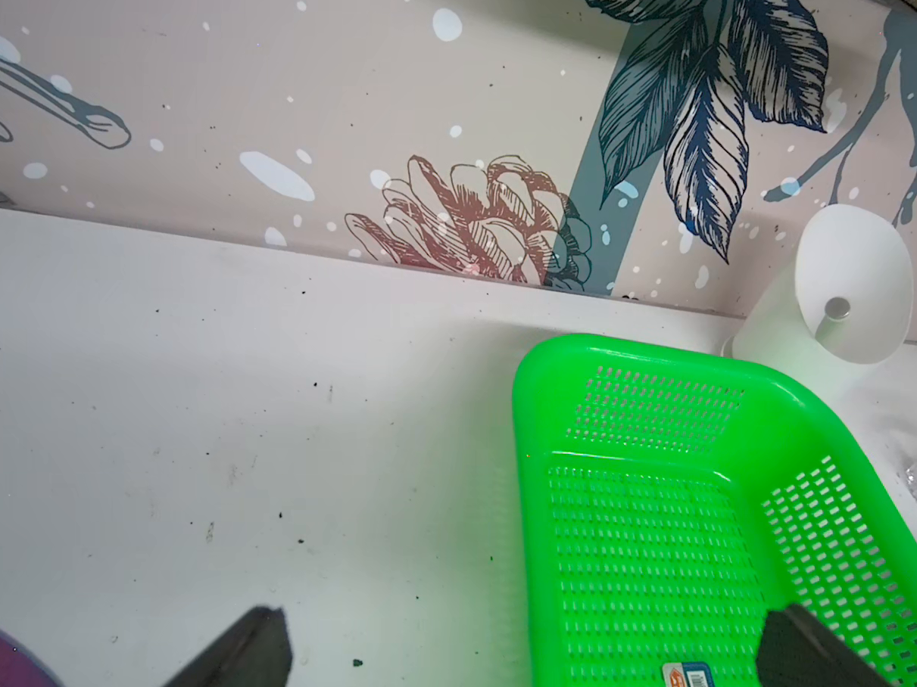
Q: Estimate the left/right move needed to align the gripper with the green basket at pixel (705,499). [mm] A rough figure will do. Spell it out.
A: right by one hundred forty-four millimetres
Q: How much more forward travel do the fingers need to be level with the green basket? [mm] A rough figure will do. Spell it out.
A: two hundred fifty millimetres
